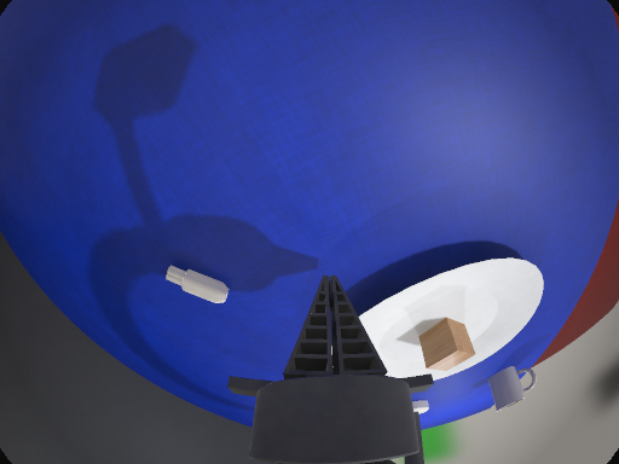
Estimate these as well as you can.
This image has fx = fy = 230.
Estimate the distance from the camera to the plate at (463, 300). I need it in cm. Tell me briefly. It's about 16.5 centimeters away.
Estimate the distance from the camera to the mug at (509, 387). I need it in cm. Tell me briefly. It's about 26.9 centimeters away.
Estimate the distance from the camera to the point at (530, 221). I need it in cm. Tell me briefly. It's about 12.2 centimeters away.
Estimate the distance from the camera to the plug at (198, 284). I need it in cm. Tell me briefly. It's about 15.8 centimeters away.
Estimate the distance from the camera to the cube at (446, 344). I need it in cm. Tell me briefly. It's about 16.2 centimeters away.
